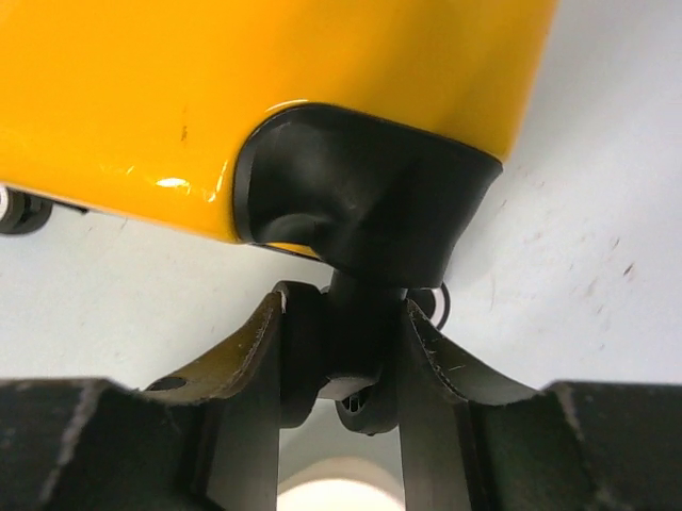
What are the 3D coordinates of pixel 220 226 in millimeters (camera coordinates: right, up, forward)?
(-35, 9, 115)

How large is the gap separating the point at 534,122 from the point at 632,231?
109mm

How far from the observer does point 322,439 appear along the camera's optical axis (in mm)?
336

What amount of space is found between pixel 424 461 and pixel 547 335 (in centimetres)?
27.4

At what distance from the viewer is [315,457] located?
33.6 cm

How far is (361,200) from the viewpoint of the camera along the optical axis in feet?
0.371

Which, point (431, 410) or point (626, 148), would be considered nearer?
point (431, 410)

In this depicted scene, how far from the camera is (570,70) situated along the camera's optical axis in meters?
0.304

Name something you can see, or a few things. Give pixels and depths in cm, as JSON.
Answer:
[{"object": "luggage", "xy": [266, 64], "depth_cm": 10.5}, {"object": "black wheel housing", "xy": [362, 202], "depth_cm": 11.3}]

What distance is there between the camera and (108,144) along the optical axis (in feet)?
0.366

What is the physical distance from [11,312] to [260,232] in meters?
0.361

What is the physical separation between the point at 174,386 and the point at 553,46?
1.132ft

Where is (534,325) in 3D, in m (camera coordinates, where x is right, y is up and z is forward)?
(0.145, -0.051, 0.319)

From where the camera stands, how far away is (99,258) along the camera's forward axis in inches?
13.60

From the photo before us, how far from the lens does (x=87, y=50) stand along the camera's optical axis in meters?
0.108

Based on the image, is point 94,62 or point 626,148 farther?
point 626,148

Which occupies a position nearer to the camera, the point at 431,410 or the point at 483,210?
the point at 431,410

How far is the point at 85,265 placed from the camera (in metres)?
0.347
